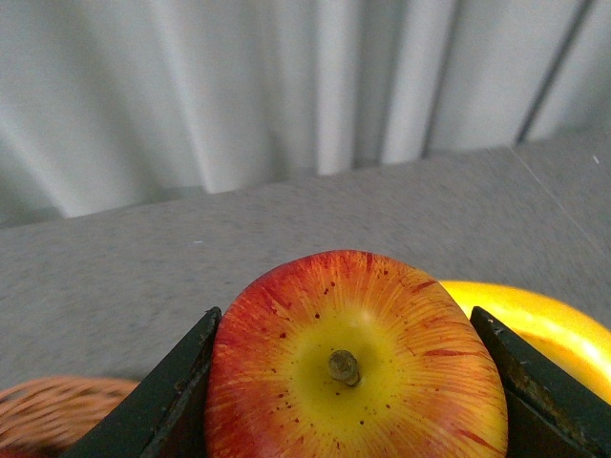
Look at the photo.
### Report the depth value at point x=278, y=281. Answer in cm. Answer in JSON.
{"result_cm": 8.7}

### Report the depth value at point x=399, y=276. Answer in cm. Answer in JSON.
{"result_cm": 8.5}

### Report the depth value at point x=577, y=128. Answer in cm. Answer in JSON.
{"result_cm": 43.5}

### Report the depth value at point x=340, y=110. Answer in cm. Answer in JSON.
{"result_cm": 35.5}

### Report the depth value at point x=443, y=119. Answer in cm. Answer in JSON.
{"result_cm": 41.8}

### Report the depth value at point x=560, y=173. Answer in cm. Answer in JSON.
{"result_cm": 39.5}

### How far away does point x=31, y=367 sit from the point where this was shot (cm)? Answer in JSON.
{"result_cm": 27.6}

